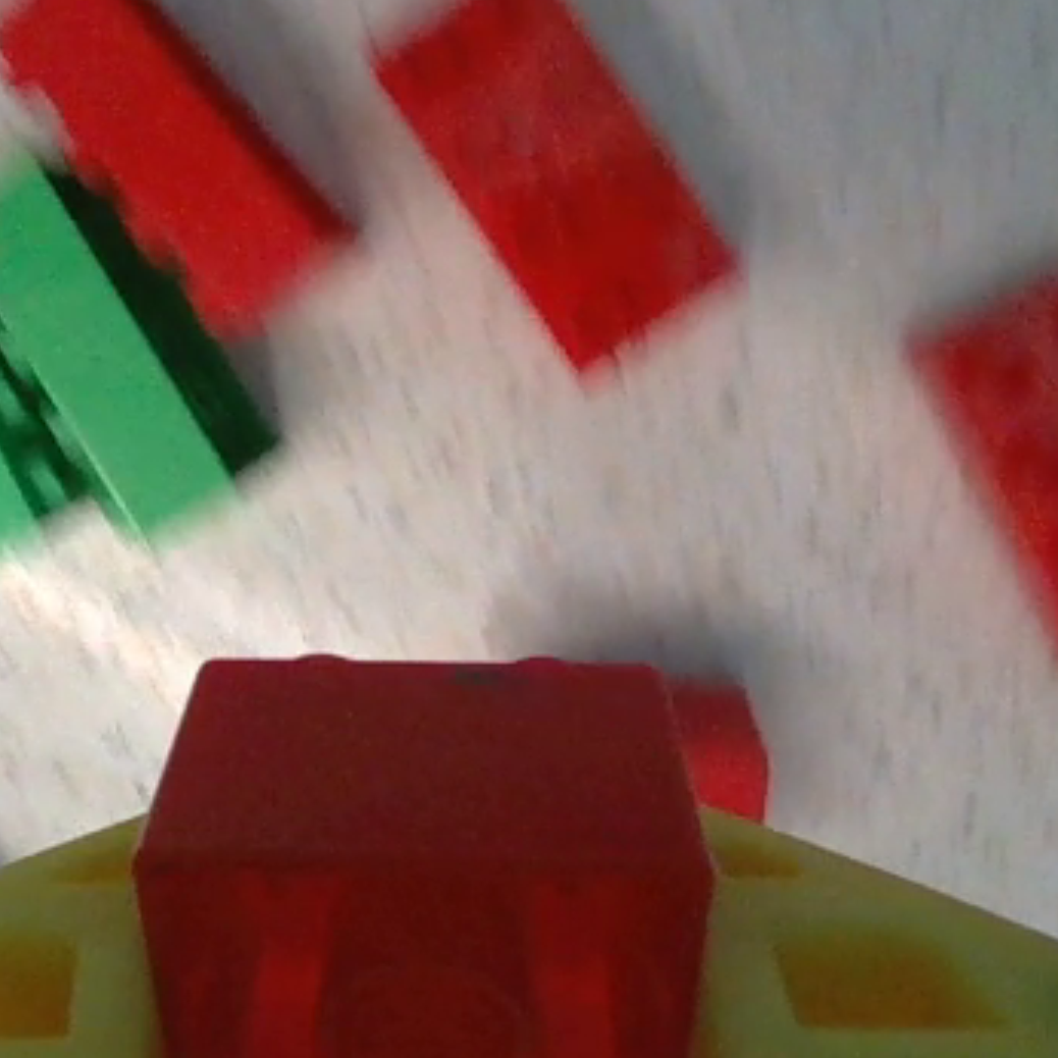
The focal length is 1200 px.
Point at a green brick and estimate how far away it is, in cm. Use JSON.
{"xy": [157, 423], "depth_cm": 18.9}
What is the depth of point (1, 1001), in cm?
6.9
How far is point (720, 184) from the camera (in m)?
0.202
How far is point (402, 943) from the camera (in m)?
0.065
